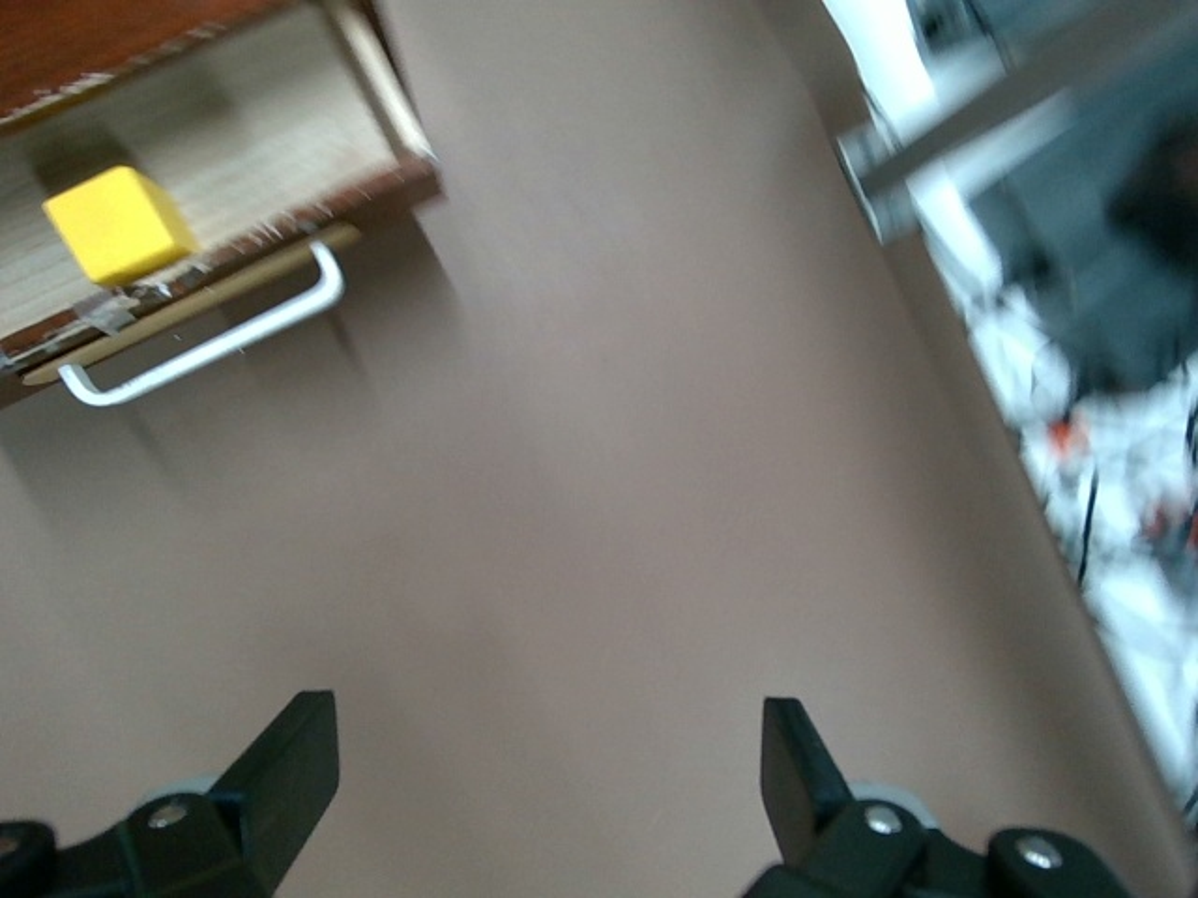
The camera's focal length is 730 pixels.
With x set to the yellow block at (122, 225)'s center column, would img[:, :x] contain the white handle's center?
no
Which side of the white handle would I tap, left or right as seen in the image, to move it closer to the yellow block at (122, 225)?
right
